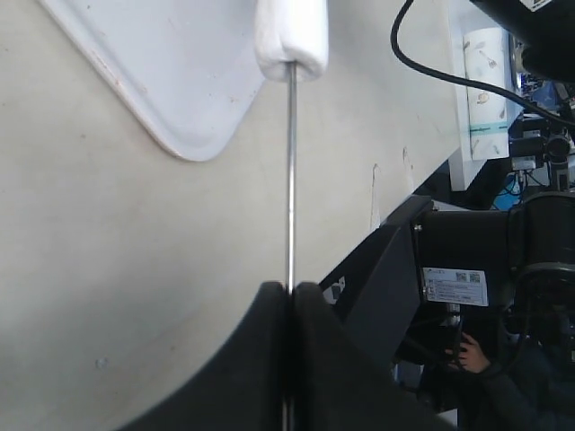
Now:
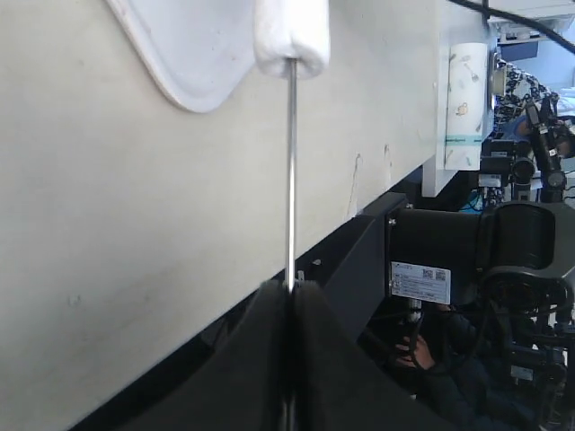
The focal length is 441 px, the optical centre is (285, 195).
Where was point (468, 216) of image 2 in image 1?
[497, 214]
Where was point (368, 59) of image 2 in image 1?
[375, 67]
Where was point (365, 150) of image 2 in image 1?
[382, 158]
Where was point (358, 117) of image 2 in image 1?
[371, 127]
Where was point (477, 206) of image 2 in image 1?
[515, 190]
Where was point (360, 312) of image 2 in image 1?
[396, 322]
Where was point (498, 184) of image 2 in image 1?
[533, 166]
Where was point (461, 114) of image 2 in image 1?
[482, 102]
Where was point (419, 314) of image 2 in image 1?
[458, 317]
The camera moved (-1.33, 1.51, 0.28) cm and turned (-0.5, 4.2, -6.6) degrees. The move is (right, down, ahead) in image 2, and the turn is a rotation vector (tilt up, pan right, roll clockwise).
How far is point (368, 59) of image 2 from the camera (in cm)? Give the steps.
Match in image 1: (375, 67)
Lens distortion: small
With the camera's turn undone = (375, 67) rotated by (0.5, -4.2, 6.6) degrees = (356, 74)
Shift in y = 74 - 59 = 15 px
Pixels from centre = 74 - 195 = -121 px
Depth = (focal length * move down - pixels from centre * move ahead) / shift = (441 * 1.51 - (-121) * 0.28) / 15 = (665.91 - (-33.88)) / 15 = 699.79 / 15 = 46.7 cm
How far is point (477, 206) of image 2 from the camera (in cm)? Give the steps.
Match in image 1: (515, 190)
Lens distortion: small
With the camera's turn undone = (515, 190) rotated by (0.5, -4.2, 6.6) degrees = (475, 210)
Shift in y = 210 - 206 = 4 px, too small to triangulate
Depth by eye ~ 140.5 cm
